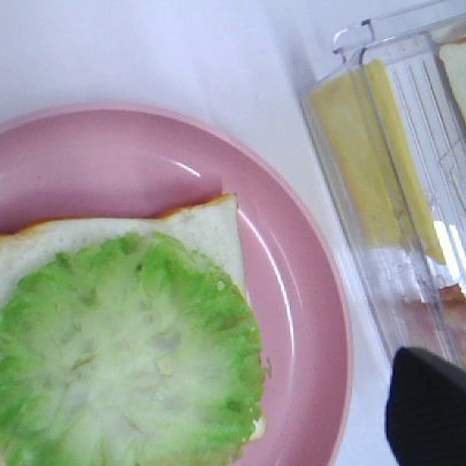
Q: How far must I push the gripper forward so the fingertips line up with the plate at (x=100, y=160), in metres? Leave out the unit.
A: 0.139
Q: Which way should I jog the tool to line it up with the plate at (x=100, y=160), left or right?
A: left
